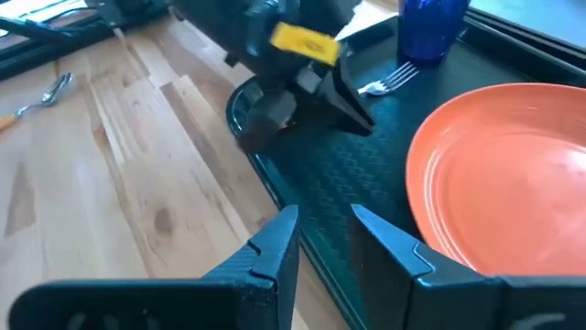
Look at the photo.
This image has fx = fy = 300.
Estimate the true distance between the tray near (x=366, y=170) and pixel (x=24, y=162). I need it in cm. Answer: 42.6
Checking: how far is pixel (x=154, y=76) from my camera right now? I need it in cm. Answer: 45.6
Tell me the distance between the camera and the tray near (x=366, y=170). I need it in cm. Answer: 30.4
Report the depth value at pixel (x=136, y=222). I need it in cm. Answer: 30.1
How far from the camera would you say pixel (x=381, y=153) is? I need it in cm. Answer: 31.4
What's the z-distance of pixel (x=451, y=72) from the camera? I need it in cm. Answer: 37.5
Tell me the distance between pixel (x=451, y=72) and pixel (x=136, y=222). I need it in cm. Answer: 40.7
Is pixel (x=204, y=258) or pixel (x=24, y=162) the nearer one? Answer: pixel (x=204, y=258)
